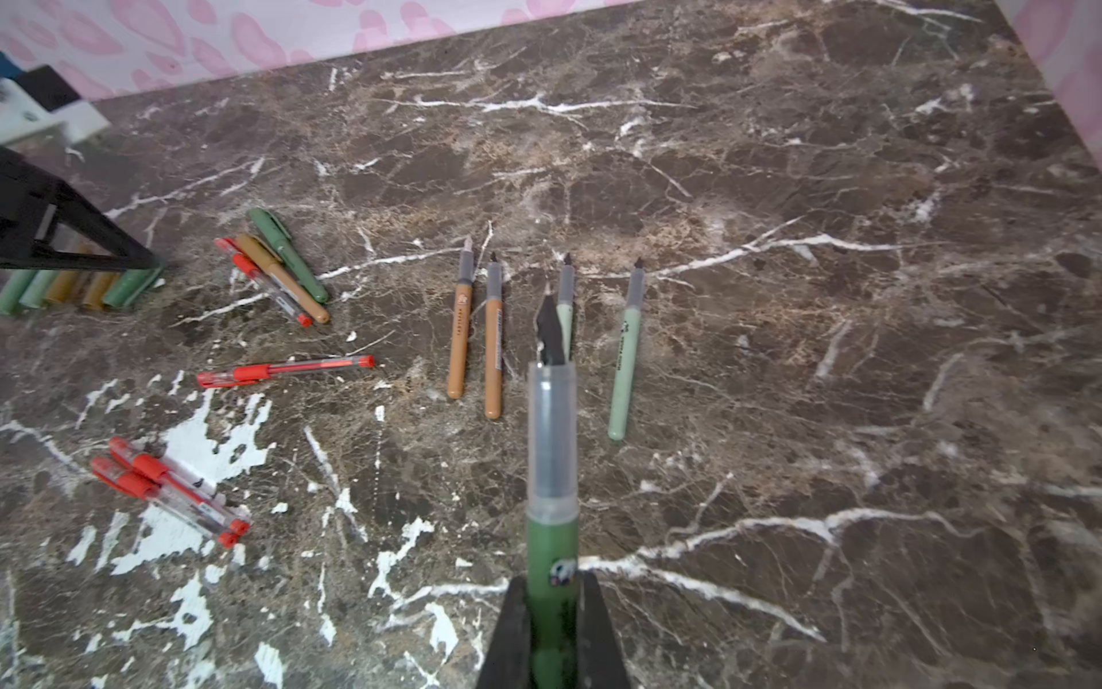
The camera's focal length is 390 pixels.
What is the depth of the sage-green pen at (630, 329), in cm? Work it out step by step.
True size ≈ 12.2 cm
Opposite edges: (615, 440), (640, 258)
Size in pixels = √((640 - 615)² + (440 - 258)²) = 184 px
Distance from the camera = focal length · true size / size in pixels = 390 · 12.2 / 184 = 25.9 cm
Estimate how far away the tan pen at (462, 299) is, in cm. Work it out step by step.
True size ≈ 12.3 cm
Opposite edges: (453, 398), (469, 237)
Size in pixels = √((469 - 453)² + (398 - 237)²) = 162 px
Distance from the camera = focal length · true size / size in pixels = 390 · 12.3 / 162 = 29.6 cm
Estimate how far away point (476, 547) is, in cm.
23.1
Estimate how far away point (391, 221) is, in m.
0.344
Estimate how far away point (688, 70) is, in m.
0.348
